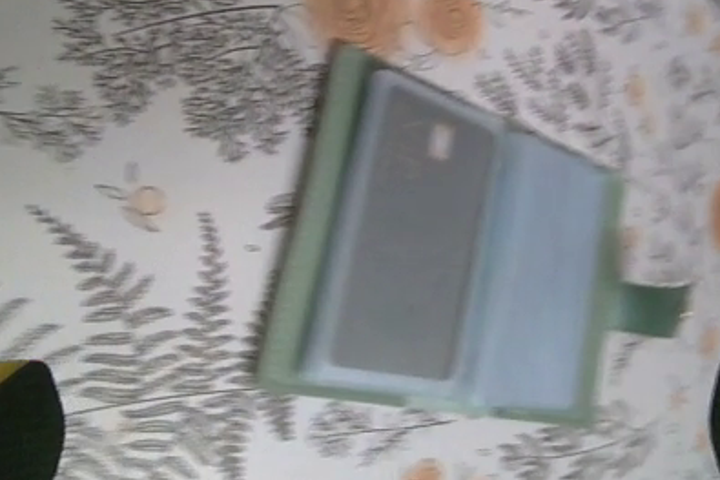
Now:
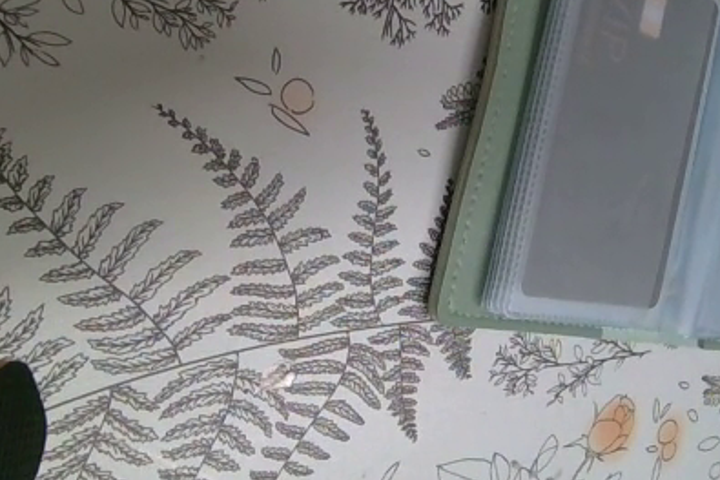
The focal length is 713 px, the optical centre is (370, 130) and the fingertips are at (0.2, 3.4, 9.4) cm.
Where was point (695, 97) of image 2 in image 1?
[477, 208]
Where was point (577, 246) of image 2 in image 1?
[380, 327]
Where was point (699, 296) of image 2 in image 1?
[490, 372]
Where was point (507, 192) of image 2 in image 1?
[321, 282]
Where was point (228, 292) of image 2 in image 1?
[81, 360]
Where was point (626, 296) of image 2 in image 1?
[425, 370]
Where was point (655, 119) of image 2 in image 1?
[445, 225]
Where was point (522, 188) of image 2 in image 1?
[332, 280]
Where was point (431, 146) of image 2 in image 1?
[258, 243]
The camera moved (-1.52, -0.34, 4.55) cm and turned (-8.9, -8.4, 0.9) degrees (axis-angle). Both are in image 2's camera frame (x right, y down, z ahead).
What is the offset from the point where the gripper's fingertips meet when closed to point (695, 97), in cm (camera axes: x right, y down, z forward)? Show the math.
Same point in image 1: (477, 208)
Lens distortion: small
Without the rotation = (477, 208) rotated by (8.9, 8.4, -0.9) degrees = (587, 95)
Parallax in x = 587 - 695 = -108 px
Pixels from centre = 587 - 370 = 217 px
Depth = (focal length * move right - pixels from centre * move ahead) / parallax = (713 * (-1.52) - 217 * 4.55) / (-108) = (-1083.76 - 987.35) / (-108) = -2071.11 / (-108) = 19.2 cm
Right of the camera = (x - centre x) * depth / focal length = (695 - 370) * 19.2 / 713 = 8.8 cm
Down from the camera = (y - centre y) * depth / focal length = (97 - 130) * 19.2 / 713 = -0.9 cm
From the fingertips = (right, down, depth) - fingertips = (8.8, -0.9, 19.2) - (0.2, 3.4, 9.4) = (8.6, -4.3, 9.8) cm
Would the fingertips close on that exact spot? no
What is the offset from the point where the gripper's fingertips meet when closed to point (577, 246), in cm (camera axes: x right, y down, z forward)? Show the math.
Same point in image 1: (380, 327)
Lens distortion: small
Without the rotation = (380, 327) rotated by (8.9, 8.4, -0.9) degrees = (486, 212)
Parallax in x = 486 - 577 = -91 px
Pixels from centre = 486 - 370 = 116 px
Depth = (focal length * move right - pixels from centre * move ahead) / parallax = (713 * (-1.52) - 116 * 4.55) / (-91) = (-1083.76 - 527.8) / (-91) = -1611.56 / (-91) = 17.7 cm
Right of the camera = (x - centre x) * depth / focal length = (577 - 370) * 17.7 / 713 = 5.1 cm
Down from the camera = (y - centre y) * depth / focal length = (246 - 130) * 17.7 / 713 = 2.9 cm
From the fingertips = (right, down, depth) - fingertips = (5.1, 2.9, 17.7) - (0.2, 3.4, 9.4) = (4.9, -0.5, 8.3) cm
Would the fingertips close on that exact spot? no
